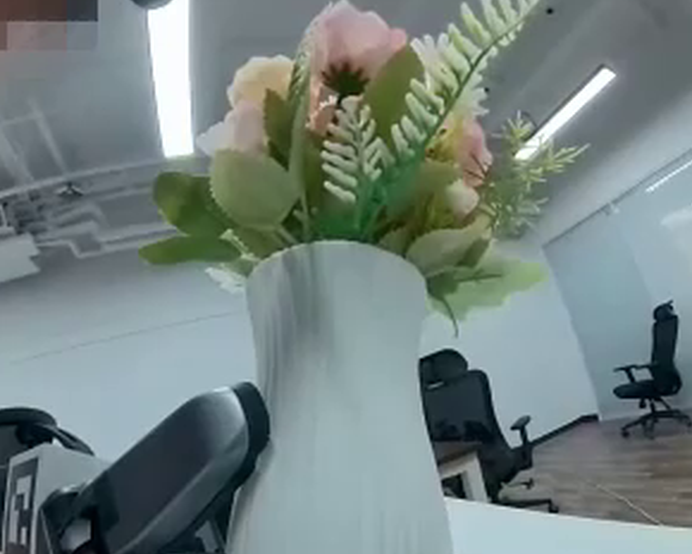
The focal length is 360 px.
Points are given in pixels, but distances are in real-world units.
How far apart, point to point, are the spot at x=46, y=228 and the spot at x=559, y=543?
3.21 m
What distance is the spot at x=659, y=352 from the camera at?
2.31 m
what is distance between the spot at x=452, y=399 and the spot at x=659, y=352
2.07 m
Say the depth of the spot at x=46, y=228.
2.28 m
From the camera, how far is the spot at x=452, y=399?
1.64 m
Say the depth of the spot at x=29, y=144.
1.93 m
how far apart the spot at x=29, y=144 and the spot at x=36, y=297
1.29 m
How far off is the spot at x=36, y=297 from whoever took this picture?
2.50 m
